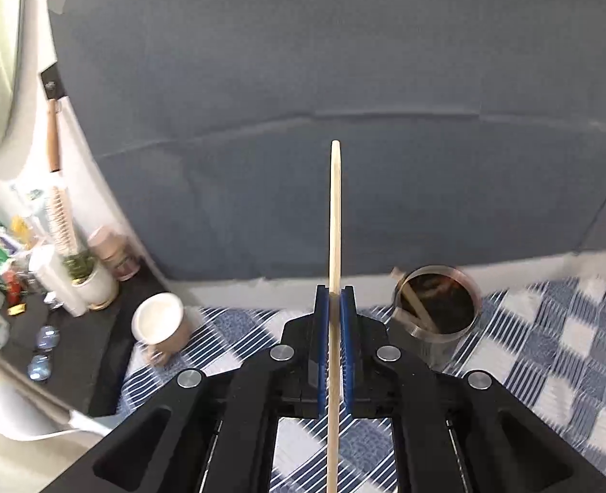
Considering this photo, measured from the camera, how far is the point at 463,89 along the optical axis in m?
0.272

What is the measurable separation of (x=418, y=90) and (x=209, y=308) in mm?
496

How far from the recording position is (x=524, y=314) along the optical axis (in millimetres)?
415

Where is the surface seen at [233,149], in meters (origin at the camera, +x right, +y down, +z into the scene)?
(-0.092, -0.125, 0.364)

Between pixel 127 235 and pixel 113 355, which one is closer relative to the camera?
pixel 113 355

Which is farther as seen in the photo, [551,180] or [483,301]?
[483,301]

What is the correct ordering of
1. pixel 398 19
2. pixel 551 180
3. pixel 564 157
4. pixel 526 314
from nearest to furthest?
pixel 398 19, pixel 564 157, pixel 551 180, pixel 526 314

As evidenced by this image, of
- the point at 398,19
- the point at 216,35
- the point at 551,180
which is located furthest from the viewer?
the point at 551,180

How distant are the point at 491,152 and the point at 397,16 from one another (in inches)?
8.59

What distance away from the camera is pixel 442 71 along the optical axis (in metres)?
0.262

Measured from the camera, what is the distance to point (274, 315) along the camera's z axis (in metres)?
0.511

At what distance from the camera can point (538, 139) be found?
11.58 inches

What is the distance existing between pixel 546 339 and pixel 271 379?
1.770 feet

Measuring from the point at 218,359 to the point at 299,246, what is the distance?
237 mm

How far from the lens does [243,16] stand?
242mm

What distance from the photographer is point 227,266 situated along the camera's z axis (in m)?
0.547

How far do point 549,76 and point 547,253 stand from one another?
38.6 cm

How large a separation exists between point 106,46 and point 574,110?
64.9 centimetres

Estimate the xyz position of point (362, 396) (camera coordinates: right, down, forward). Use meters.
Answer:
(0.014, 0.038, 0.068)

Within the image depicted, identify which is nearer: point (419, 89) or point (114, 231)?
point (419, 89)

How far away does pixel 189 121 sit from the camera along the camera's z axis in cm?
33.8

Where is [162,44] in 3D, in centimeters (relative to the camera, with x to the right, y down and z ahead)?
(-17.6, -23.4, 26.4)

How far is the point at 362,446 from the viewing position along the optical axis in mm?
337
